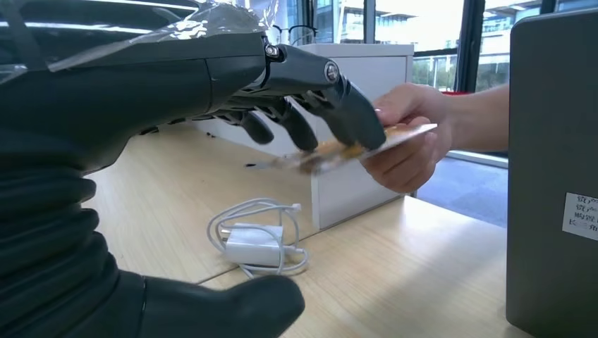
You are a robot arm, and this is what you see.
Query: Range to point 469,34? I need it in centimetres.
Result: 266.5
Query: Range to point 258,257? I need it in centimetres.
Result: 33.6
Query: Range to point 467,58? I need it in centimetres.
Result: 271.9
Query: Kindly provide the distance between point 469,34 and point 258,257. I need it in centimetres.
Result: 308.1
